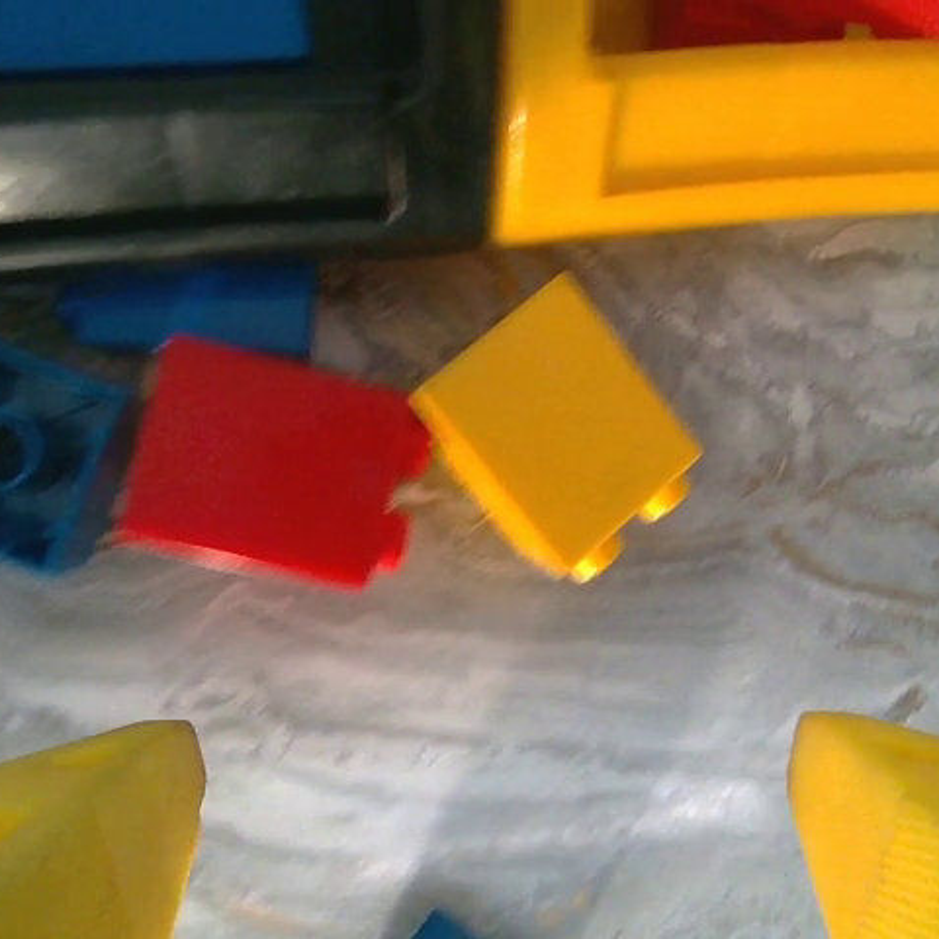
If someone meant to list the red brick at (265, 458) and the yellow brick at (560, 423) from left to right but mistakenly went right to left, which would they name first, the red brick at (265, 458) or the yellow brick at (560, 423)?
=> the yellow brick
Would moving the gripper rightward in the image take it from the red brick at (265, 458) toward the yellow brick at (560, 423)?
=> yes
